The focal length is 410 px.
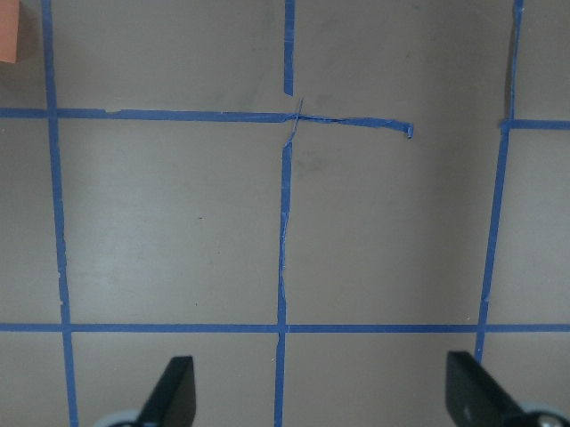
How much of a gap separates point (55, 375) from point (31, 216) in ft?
0.625

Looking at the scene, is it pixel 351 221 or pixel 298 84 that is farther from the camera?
pixel 351 221

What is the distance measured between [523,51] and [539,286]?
26.5 cm

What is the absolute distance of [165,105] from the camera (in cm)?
42.8

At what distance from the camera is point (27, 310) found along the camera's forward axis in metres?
0.465

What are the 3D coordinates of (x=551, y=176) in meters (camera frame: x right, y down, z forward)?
(0.296, -0.043, 0.459)

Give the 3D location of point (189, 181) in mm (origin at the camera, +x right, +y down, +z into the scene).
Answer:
(-104, -36, 445)

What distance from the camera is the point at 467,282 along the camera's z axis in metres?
0.479

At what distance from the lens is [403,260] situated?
0.471 meters

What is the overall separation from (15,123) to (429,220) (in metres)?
0.454

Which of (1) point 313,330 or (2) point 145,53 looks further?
(1) point 313,330

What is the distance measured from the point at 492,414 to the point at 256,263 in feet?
1.197

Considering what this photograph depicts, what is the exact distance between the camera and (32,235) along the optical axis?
44.9cm

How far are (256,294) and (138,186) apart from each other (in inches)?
6.94

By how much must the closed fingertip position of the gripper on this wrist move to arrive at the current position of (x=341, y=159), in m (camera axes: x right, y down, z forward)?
(0.047, -0.118, 0.286)

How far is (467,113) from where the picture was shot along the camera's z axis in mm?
442

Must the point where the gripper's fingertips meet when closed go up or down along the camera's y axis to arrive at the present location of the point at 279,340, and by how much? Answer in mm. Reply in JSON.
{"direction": "down", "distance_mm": 89}

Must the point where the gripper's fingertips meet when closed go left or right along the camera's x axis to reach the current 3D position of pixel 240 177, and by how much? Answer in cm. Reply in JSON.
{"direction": "left", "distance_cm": 6.1}

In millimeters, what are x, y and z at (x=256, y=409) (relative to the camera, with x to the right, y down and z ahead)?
(-36, 236, 500)

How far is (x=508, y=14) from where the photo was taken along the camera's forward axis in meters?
0.424

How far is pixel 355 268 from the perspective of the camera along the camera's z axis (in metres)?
0.471

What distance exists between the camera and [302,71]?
16.82 inches

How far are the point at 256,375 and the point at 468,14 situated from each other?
1.512 feet

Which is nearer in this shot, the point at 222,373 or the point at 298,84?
the point at 298,84

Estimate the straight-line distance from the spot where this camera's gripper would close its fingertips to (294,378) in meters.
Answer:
0.361
